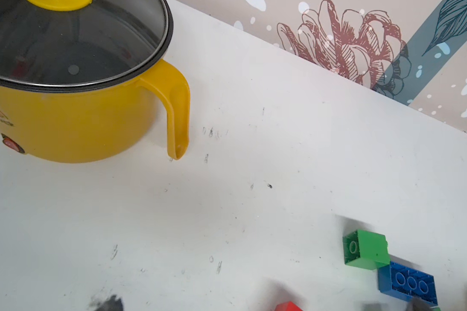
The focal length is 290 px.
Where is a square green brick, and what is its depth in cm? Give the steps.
Pixel: (363, 244)
Edges: (344, 252), (387, 247)
Apparent size = √((387 − 344)² + (252 − 247)²) = 43 px
True size ≈ 4.8 cm
Depth = focal length × true size ÷ apparent size = 290 × 4.8 ÷ 43 = 32.4 cm
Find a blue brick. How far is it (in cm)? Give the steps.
Pixel: (406, 283)
Edges: (377, 274), (435, 293)
Apparent size = √((435 − 377)² + (293 − 274)²) = 61 px
True size ≈ 7.1 cm
Depth = focal length × true size ÷ apparent size = 290 × 7.1 ÷ 61 = 33.8 cm
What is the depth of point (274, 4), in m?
0.48
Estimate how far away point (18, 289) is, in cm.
22.8
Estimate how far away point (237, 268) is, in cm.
29.4
